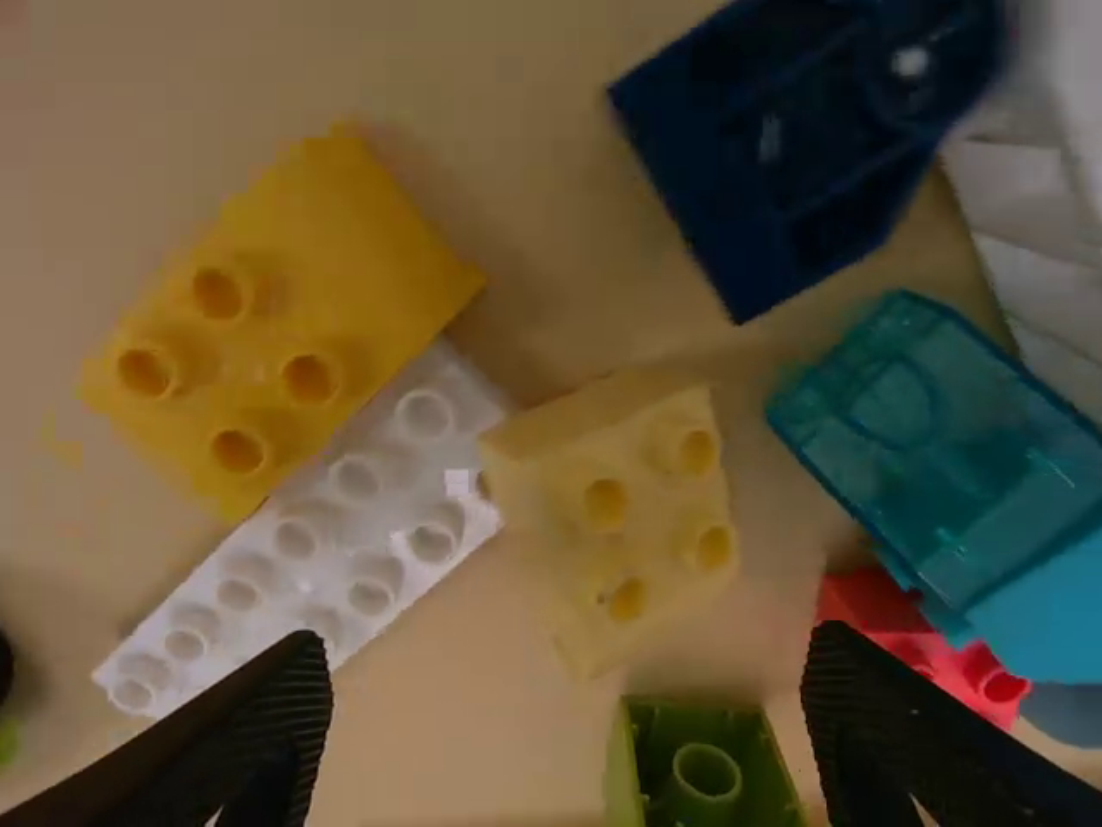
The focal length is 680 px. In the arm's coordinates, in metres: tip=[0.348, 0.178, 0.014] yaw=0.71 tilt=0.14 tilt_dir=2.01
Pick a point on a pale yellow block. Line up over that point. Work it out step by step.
Pale yellow block: pixel (606, 519)
Going straight down, the gripper lands at: (566, 615)
Error right in the picture ≈ 0.007 m
Error up in the picture ≈ 0.015 m
Picture right, in the arm's axes = (cos(yaw), sin(yaw)) = (cos(0.71), sin(0.71)) = (0.758, 0.652)
Picture up, in the arm's axes = (-sin(yaw), cos(yaw)) = (-0.652, 0.758)
Move = error right · picture right + error up · picture up = 0.007 · (0.758, 0.652) + 0.015 · (-0.652, 0.758) = (-0.004, 0.016) m
Target = tip + move = (0.348, 0.178) + (-0.004, 0.016) = (0.344, 0.194) m
Length of the move = √((-0.004)² + 0.016²) = 0.016 m
Lined up before moving (within 0.02 m)? 0.016 < 0.02, so yes
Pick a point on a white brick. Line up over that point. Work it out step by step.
White brick: pixel (329, 536)
Going straight down, the gripper lands at: (566, 615)
Error right in the picture ≈ -0.042 m
Error up in the picture ≈ 0.005 m
Picture right, in the arm's axes = (cos(yaw), sin(yaw)) = (cos(0.71), sin(0.71)) = (0.758, 0.652)
Picture up, in the arm's axes = (-sin(yaw), cos(yaw)) = (-0.652, 0.758)
Move = error right · picture right + error up · picture up = -0.042 · (0.758, 0.652) + 0.005 · (-0.652, 0.758) = (-0.035, -0.024) m
Target = tip + move = (0.348, 0.178) + (-0.035, -0.024) = (0.313, 0.154) m
Length of the move = √((-0.035)² + (-0.024)²) = 0.042 m
Lined up before moving (within 0.02 m)? 0.042 ≥ 0.02, so no
